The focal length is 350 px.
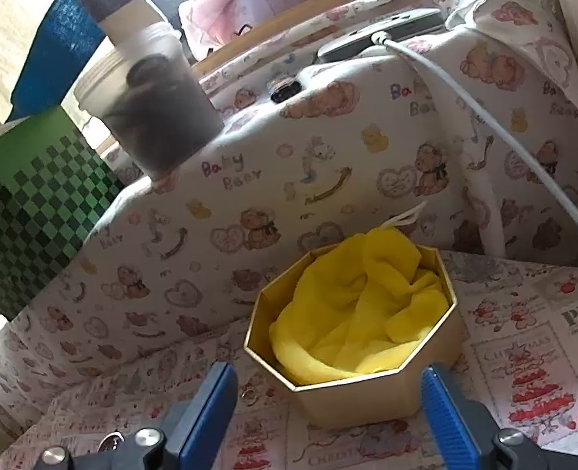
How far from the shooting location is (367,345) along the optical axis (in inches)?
7.46

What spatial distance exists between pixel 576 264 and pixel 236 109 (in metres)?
0.342

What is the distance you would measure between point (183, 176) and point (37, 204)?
0.141 metres

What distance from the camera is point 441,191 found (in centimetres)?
22.9

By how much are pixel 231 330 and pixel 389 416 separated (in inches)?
7.04

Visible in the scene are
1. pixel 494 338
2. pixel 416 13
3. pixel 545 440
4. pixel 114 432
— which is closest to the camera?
pixel 545 440

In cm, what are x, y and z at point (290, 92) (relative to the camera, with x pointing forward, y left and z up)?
(22.1, 0.1, 9.6)

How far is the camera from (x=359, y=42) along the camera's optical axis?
0.213m

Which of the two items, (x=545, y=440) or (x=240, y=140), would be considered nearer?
(x=545, y=440)

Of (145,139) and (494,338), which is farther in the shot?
(145,139)

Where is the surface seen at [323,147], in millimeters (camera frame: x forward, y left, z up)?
(214, -21, 55)

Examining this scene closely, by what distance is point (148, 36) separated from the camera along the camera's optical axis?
0.205m

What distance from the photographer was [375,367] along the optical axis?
0.155 meters

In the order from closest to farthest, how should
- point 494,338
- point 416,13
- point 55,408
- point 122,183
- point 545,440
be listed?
point 545,440 < point 494,338 < point 416,13 < point 122,183 < point 55,408

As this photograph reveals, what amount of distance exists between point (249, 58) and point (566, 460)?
34.1cm

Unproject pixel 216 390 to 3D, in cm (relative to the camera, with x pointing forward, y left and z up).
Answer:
(9.4, 2.2, -4.5)

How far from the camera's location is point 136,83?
216 mm

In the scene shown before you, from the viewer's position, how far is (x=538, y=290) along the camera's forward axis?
0.601 feet

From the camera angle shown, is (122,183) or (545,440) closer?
(545,440)

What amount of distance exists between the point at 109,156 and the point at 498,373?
40.3 cm

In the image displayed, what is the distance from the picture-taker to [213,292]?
29.3 centimetres

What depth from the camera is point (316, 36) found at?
0.902 feet

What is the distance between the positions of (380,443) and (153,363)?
0.264 m
